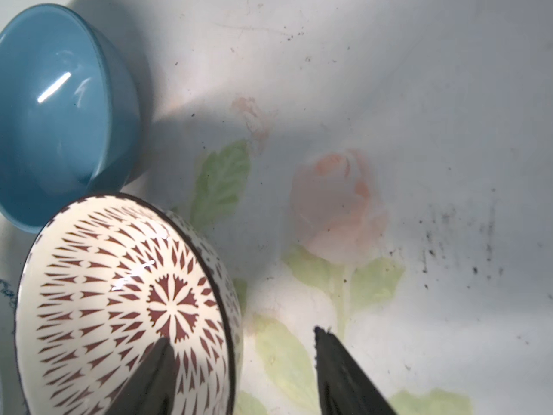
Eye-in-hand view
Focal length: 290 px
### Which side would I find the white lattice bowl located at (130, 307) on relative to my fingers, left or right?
Left.

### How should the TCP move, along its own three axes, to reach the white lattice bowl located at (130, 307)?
Left: 61 millimeters; down: 47 millimeters; forward: 54 millimeters.

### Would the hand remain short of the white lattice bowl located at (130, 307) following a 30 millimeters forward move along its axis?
Yes.

